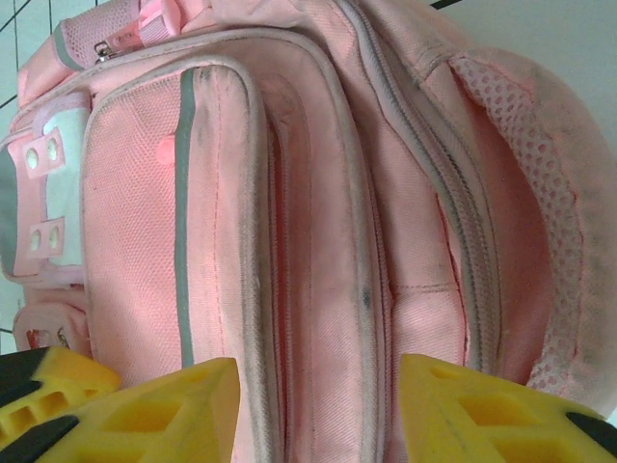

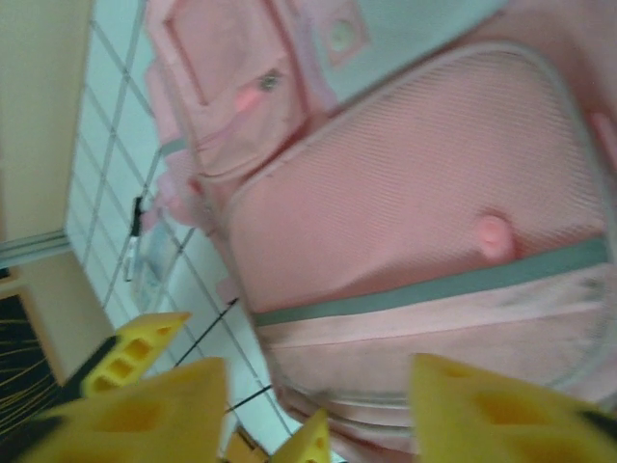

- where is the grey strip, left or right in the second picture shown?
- Right
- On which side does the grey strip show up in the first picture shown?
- Left
